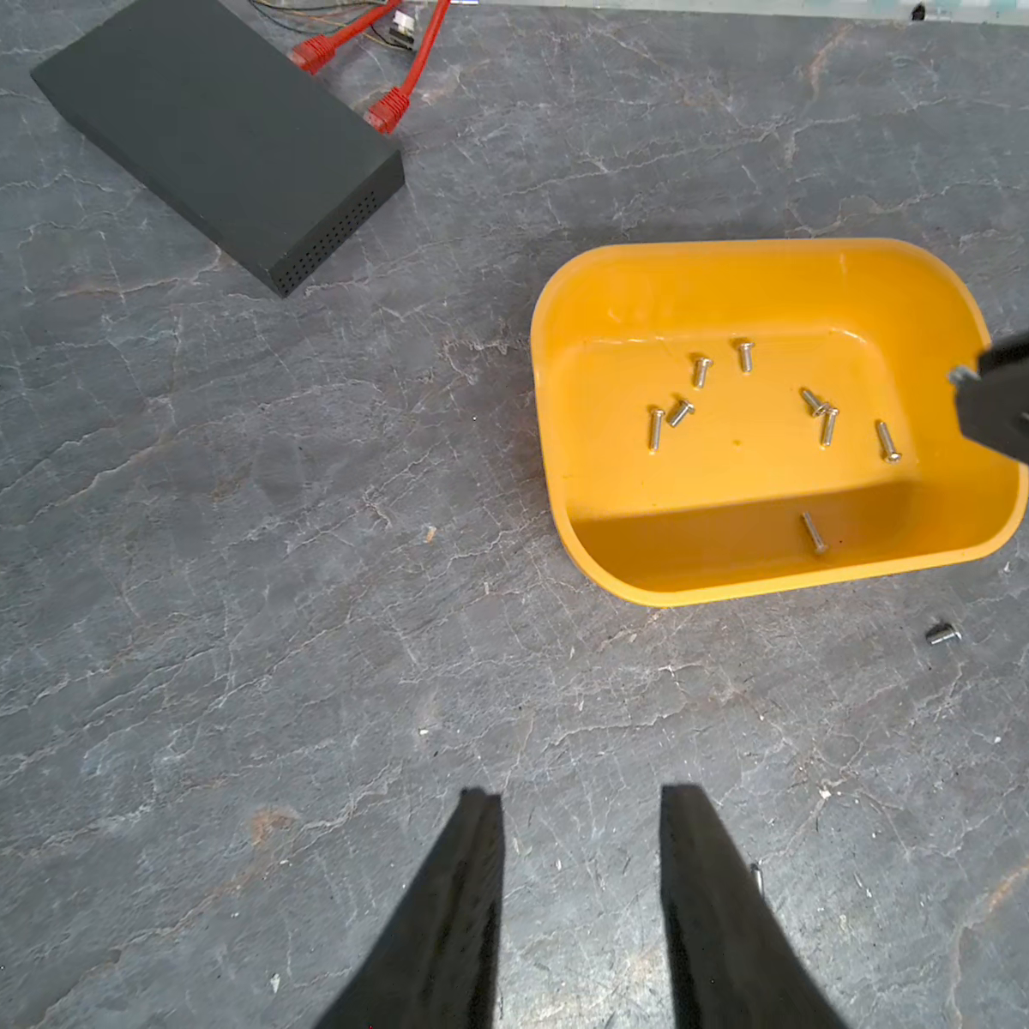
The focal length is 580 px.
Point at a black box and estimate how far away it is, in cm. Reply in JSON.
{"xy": [173, 87], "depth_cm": 30.4}
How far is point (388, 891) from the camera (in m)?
0.258
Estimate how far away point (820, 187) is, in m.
0.396
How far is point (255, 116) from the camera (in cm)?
30.8
